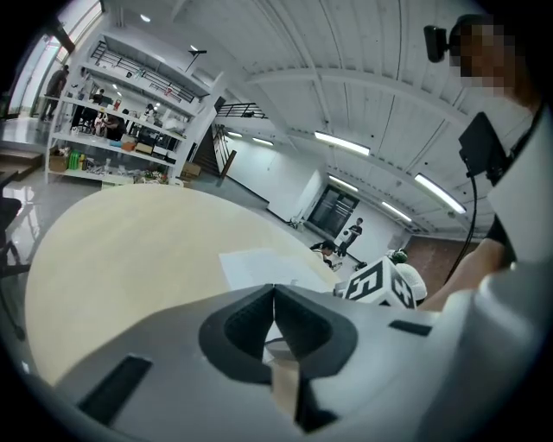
Input: Give me the depth of the spot at pixel 300,141. [feet] Reply in plain English.
Output: Depth: 13.0 ft.
Input: Give me the depth of the book at 259,263. [feet] Reply in plain English.
Output: Depth: 1.3 ft.
Input: Give me the depth of the spot at pixel 377,168. [feet] Reply in plain English.
Output: Depth: 9.3 ft.
Input: Give me the depth of the spot at pixel 375,257. [feet] Reply in plain English.
Output: Depth: 14.8 ft.
Input: Give me the depth of the spot at pixel 224,246. [feet] Reply in plain English.
Output: Depth: 1.2 ft.
